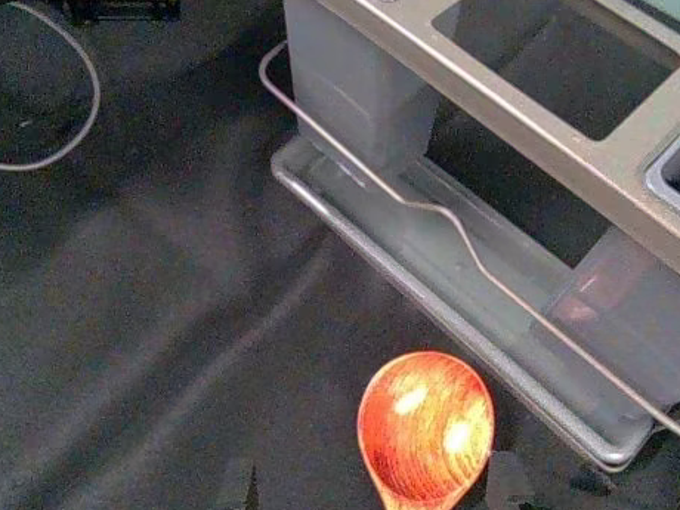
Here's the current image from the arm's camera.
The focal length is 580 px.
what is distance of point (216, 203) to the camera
33.5 centimetres
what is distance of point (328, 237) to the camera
32.6 centimetres
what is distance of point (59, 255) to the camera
31.8 centimetres
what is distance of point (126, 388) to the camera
28.5 centimetres
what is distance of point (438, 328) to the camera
30.0 centimetres
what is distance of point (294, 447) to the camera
27.3 centimetres
